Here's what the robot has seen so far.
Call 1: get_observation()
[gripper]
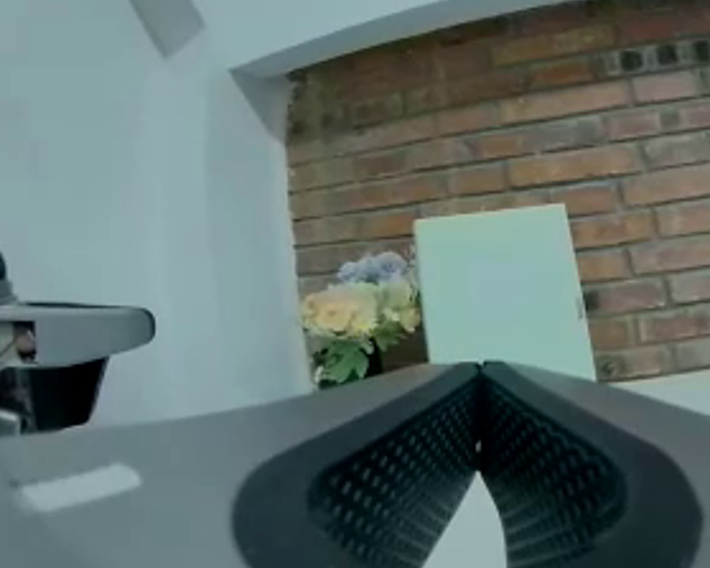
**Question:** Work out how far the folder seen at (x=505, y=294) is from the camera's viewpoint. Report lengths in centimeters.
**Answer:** 52.2cm

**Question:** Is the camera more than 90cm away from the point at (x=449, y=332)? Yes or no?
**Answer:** no

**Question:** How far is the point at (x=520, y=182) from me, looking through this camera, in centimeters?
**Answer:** 59.3cm

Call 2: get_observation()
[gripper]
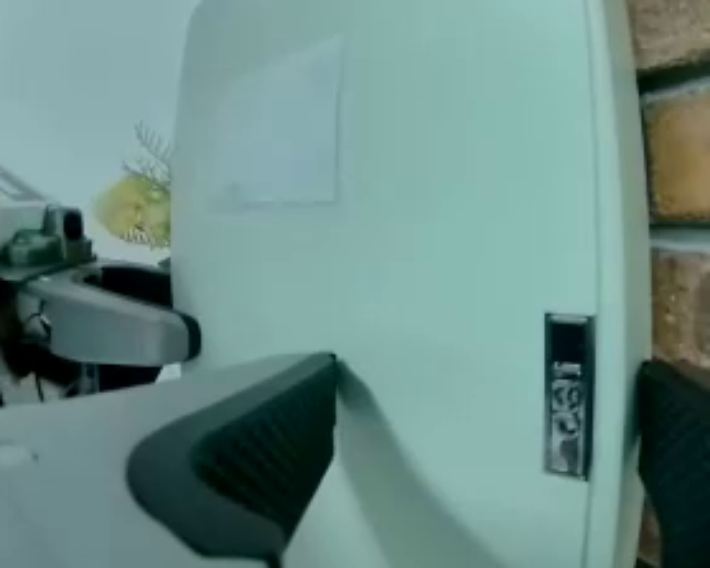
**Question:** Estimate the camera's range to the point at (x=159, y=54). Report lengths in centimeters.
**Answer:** 64.7cm

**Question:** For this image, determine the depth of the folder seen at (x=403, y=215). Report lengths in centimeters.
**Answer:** 8.9cm

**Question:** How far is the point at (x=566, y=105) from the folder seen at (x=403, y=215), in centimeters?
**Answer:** 4.4cm

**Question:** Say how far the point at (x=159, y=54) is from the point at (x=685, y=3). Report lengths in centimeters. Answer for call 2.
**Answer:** 82.1cm

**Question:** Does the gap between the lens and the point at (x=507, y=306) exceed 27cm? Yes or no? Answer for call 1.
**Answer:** yes

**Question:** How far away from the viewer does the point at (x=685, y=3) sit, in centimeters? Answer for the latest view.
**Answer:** 7.4cm

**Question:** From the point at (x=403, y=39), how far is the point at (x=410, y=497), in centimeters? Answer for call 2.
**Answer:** 11.7cm

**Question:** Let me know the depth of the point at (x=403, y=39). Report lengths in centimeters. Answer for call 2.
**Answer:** 8.3cm

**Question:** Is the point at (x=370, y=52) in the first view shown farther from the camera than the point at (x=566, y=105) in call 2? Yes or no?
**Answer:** yes

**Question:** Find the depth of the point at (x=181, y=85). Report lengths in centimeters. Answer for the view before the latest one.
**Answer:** 70.3cm

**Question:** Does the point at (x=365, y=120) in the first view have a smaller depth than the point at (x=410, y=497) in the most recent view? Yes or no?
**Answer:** no

